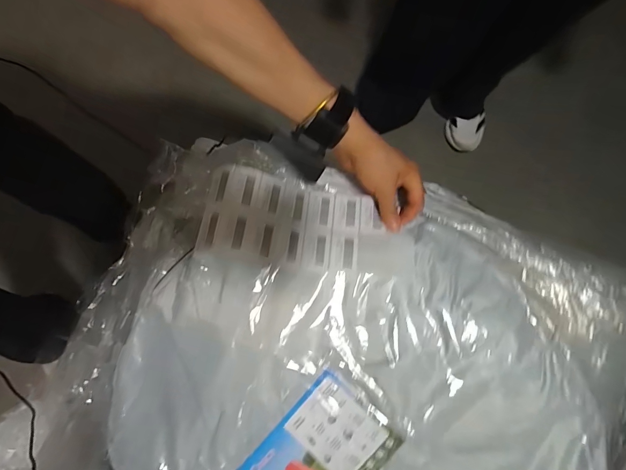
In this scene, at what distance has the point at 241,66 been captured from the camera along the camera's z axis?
303 millimetres

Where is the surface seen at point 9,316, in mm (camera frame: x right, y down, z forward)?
(-528, 141, 589)

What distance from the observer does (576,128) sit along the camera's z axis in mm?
1309

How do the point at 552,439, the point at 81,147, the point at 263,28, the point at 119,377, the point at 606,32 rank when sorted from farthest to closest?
the point at 606,32 → the point at 81,147 → the point at 119,377 → the point at 552,439 → the point at 263,28

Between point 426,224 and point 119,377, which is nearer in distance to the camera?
point 426,224

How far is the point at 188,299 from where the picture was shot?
42.1 cm

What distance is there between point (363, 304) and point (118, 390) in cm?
34.3

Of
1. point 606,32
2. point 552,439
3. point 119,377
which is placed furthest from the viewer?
point 606,32

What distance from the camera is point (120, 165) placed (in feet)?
2.420

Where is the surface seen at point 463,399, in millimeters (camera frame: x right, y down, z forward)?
(157, 173, 367)

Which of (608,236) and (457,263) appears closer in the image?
(457,263)

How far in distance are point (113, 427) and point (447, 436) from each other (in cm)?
41.0

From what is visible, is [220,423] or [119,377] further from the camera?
[119,377]

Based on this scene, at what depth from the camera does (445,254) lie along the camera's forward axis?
1.271 ft

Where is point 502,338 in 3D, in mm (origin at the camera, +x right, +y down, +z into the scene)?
(201, 110, 372)

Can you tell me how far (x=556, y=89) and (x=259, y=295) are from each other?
4.616 feet

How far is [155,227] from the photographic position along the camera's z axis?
538mm

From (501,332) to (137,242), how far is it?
1.698 feet

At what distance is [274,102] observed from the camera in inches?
13.05

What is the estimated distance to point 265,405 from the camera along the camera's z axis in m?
0.393

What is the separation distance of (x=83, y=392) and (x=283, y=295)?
0.397 m

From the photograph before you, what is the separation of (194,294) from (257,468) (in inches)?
8.23

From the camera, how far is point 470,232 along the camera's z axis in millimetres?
421
